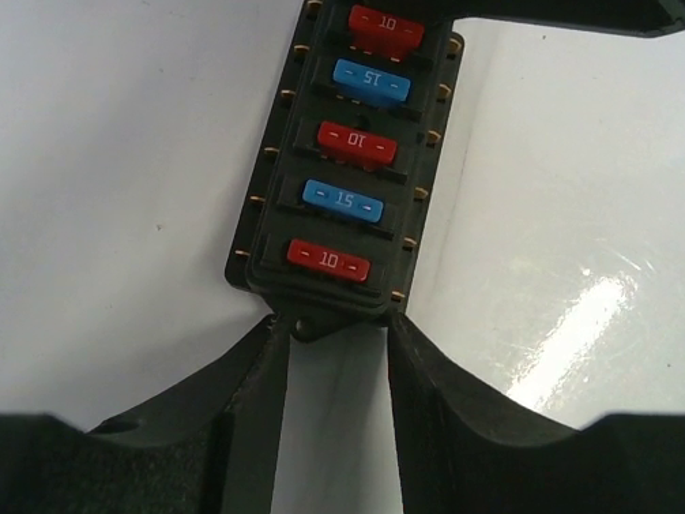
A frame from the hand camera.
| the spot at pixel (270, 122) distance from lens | 15.1cm |
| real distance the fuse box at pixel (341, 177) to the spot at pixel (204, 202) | 4.4cm |
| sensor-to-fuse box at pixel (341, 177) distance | 14.1cm |
